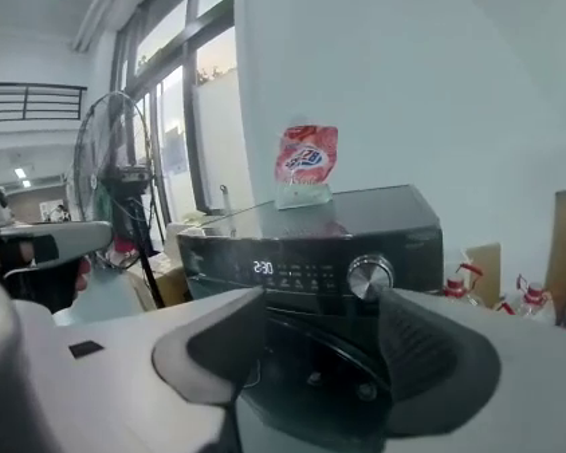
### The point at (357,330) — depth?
0.310 meters

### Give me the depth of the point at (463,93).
0.589 meters

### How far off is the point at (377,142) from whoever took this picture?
0.880 meters

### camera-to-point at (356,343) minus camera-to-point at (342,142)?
-0.651 meters

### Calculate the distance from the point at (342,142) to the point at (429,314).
1.053 meters

